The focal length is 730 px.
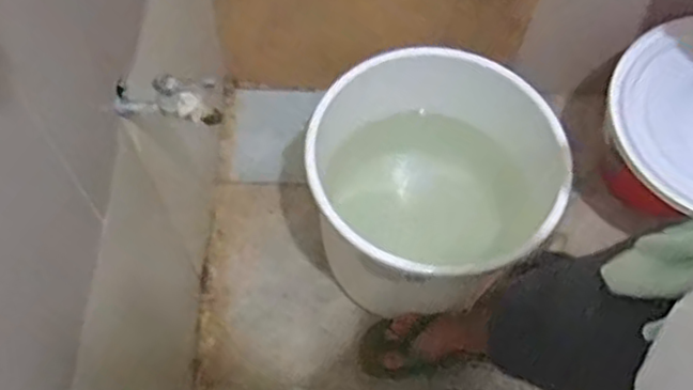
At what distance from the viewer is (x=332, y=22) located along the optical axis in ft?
4.50

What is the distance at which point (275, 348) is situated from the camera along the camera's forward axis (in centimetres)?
131.3

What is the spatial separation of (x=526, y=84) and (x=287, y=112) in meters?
0.55

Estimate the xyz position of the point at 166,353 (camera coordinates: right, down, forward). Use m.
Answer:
(-0.320, 0.281, 1.277)

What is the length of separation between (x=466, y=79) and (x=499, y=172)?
0.703 feet

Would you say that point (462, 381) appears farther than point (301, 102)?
No

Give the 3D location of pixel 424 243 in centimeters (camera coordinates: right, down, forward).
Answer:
(14.6, 9.1, 139.9)

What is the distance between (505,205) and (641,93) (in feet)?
0.98

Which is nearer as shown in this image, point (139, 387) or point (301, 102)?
point (139, 387)

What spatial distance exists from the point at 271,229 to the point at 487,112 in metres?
0.46

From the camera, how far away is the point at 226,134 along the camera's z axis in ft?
4.80

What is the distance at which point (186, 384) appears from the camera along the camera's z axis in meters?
1.27

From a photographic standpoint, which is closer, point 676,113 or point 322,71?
point 676,113

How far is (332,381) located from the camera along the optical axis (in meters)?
1.26

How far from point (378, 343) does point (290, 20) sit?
616 mm

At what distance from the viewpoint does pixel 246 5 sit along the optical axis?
1329 millimetres

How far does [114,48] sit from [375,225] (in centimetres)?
57.9

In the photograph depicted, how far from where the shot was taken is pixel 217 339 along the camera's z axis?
51.28 inches

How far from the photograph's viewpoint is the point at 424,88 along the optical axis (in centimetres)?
124.6

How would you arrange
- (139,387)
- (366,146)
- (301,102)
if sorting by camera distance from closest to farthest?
(139,387)
(366,146)
(301,102)

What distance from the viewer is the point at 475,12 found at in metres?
1.30

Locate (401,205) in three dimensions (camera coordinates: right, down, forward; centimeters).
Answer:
(10.4, 2.0, 139.1)

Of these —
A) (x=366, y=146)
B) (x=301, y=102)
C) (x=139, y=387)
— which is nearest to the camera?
(x=139, y=387)
